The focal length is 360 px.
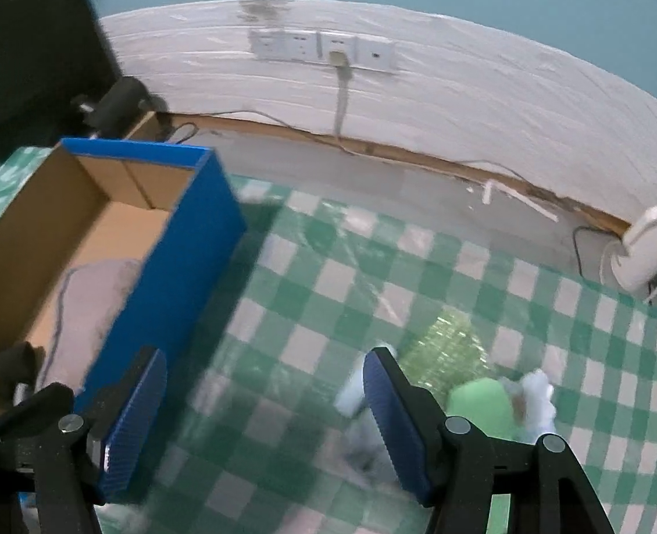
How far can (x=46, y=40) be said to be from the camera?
1.849 ft

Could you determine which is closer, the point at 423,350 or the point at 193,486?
the point at 193,486

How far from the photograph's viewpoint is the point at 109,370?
0.630 feet

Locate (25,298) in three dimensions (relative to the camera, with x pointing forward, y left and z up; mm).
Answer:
(302, 342, -39)

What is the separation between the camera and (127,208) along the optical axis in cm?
38.5

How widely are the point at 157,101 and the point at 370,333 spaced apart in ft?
3.439

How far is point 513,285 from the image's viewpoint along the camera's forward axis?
1.055 ft

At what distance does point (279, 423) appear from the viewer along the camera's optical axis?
0.268m

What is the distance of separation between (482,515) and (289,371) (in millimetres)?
247

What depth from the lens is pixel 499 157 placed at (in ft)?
2.620

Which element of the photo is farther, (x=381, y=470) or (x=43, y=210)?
(x=43, y=210)

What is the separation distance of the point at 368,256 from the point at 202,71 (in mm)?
808

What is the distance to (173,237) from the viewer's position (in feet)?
0.777

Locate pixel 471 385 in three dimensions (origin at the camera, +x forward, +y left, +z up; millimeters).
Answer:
(252, -113, -89)

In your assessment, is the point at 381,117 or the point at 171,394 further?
the point at 381,117

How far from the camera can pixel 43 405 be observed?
97 millimetres

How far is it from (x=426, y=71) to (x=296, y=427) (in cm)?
72.3

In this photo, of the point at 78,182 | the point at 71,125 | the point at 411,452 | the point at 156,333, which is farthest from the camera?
the point at 71,125

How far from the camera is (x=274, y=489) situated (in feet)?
0.792

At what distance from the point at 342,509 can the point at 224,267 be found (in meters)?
0.246

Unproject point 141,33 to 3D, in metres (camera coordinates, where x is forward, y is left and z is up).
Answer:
(0.735, 0.483, 0.652)

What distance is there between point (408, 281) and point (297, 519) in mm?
228

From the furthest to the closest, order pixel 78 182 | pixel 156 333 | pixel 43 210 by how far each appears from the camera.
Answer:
pixel 78 182
pixel 43 210
pixel 156 333
